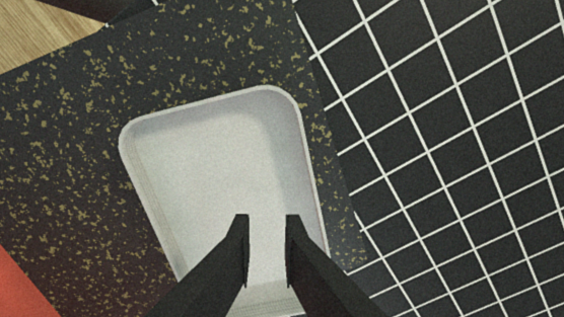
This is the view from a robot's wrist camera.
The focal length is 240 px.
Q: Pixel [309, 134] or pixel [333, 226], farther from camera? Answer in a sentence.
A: In terms of distance to the camera, between pixel [309, 134] and pixel [333, 226] the larger belongs to pixel [333, 226].
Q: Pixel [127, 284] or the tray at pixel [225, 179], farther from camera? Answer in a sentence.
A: In terms of distance to the camera, between pixel [127, 284] and the tray at pixel [225, 179] the larger belongs to pixel [127, 284].
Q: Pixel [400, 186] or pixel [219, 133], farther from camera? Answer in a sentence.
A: In terms of distance to the camera, between pixel [400, 186] and pixel [219, 133] the larger belongs to pixel [400, 186].
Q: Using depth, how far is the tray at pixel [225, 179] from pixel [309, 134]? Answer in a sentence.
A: Pixel [309, 134] lies at a distance from the tray at pixel [225, 179] of about 7.6 cm.
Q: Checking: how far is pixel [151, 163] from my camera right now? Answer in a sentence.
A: Measured from the camera, pixel [151, 163] is 17.9 cm away.
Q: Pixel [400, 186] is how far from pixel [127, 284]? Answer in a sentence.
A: The 3D distance between pixel [127, 284] and pixel [400, 186] comes to 26.4 cm.
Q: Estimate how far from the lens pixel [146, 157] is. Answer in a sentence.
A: The camera is separated from pixel [146, 157] by 17.7 cm.
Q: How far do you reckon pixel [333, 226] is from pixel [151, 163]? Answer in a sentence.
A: Measured in 3D, the distance from pixel [333, 226] to pixel [151, 163] is 16.0 cm.
